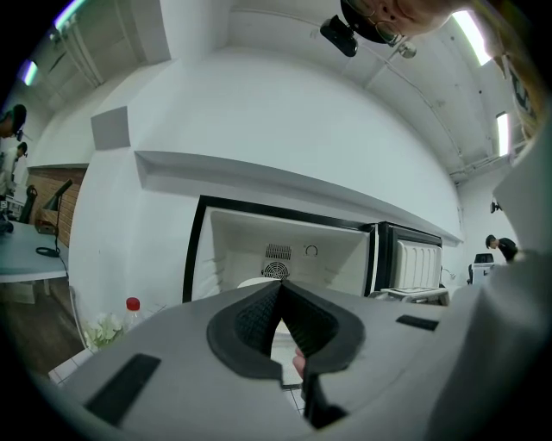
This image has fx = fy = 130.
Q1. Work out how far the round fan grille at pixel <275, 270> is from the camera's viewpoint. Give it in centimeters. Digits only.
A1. 43.0

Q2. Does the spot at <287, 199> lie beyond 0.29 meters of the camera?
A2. yes

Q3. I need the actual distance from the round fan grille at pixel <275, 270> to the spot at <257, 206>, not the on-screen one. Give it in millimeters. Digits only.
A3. 267

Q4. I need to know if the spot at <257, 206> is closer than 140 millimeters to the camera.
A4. no

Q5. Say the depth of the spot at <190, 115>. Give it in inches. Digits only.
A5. 18.5

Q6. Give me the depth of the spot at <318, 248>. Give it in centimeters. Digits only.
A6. 46.4

